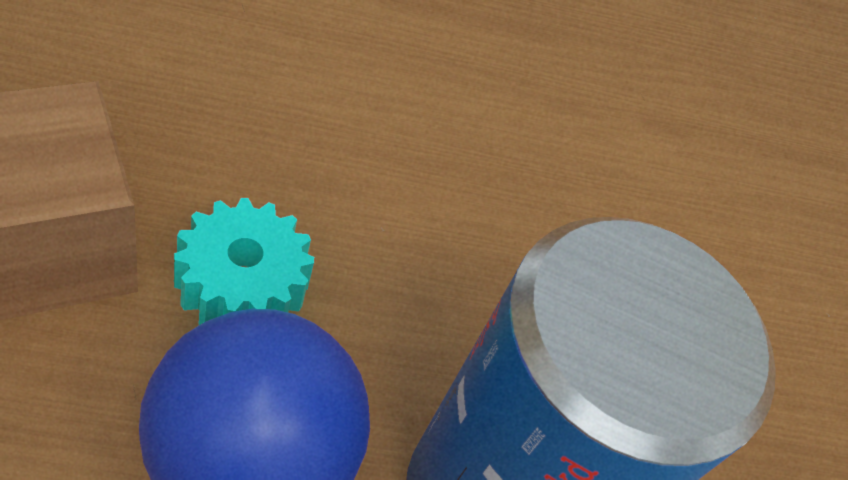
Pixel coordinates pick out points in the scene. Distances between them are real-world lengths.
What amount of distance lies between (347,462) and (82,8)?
9.87 inches

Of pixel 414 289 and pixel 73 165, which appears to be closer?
pixel 73 165

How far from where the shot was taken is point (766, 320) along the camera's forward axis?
0.378 metres

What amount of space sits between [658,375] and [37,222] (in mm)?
183

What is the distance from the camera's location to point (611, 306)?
0.680ft

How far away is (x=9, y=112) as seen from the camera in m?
0.284

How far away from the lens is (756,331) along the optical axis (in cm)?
21.3

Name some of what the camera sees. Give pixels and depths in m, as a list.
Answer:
- gear (245,247): 0.324 m

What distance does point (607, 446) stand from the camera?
191mm

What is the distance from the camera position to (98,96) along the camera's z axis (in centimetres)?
29.6

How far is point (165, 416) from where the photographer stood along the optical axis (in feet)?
0.784

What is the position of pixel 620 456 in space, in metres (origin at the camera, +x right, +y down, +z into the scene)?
(0.042, 0.046, 0.192)

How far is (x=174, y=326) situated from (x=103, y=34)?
0.147 m

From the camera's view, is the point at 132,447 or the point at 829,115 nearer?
the point at 132,447

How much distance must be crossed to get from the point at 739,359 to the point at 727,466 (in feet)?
0.470

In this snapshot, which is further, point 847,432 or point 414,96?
point 414,96

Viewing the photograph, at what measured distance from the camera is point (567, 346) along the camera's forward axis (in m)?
0.198

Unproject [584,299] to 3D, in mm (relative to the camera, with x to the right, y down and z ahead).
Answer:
(37, 14, 207)
